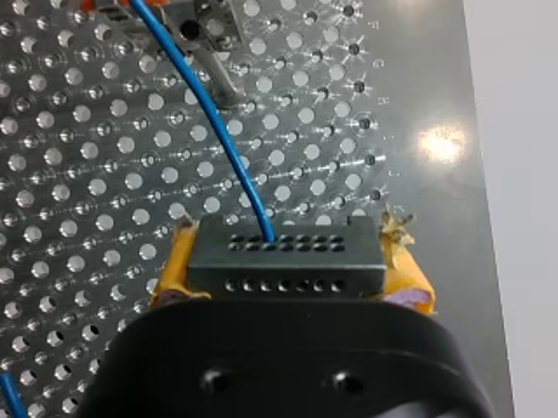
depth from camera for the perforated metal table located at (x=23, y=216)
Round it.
approx. 12 in

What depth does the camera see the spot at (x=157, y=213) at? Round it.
approx. 12 in

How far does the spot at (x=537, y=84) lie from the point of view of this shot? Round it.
approx. 13 in

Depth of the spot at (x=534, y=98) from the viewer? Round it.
approx. 13 in

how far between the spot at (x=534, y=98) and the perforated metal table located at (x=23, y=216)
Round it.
approx. 12 in

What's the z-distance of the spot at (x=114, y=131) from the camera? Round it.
approx. 12 in

